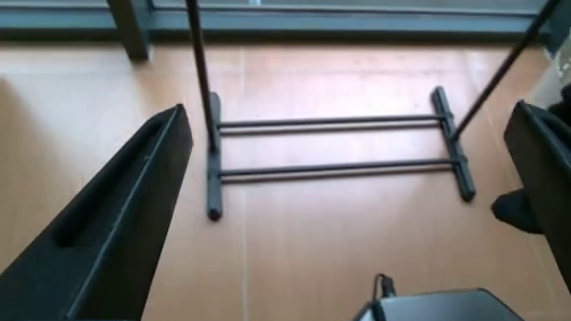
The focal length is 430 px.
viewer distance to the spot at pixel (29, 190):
1.21 meters
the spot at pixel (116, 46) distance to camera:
1.47 meters
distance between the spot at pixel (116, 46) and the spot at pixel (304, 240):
0.91 meters
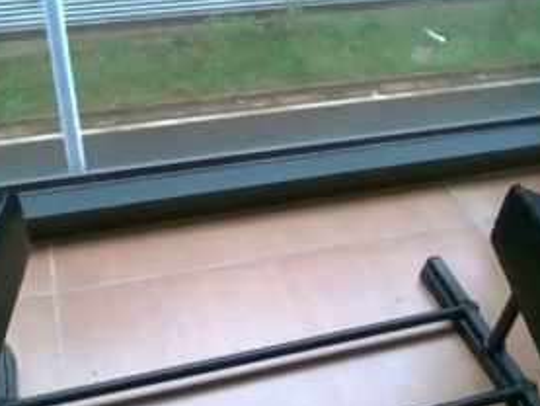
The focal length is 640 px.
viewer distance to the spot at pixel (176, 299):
0.61 meters
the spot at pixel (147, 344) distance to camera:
0.57 meters
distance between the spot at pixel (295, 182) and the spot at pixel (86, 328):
0.30 meters
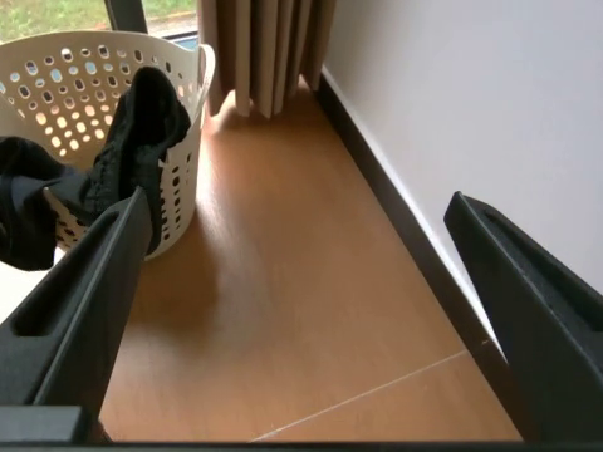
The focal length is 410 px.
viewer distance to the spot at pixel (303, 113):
1.12 meters
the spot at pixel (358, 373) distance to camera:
0.75 meters
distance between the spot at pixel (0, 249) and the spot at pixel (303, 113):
0.79 meters
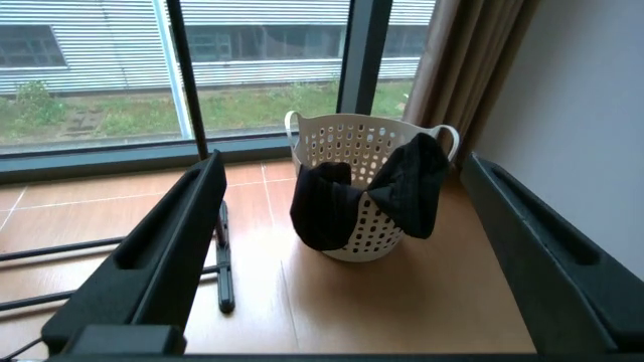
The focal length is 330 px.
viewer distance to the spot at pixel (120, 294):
0.10 meters
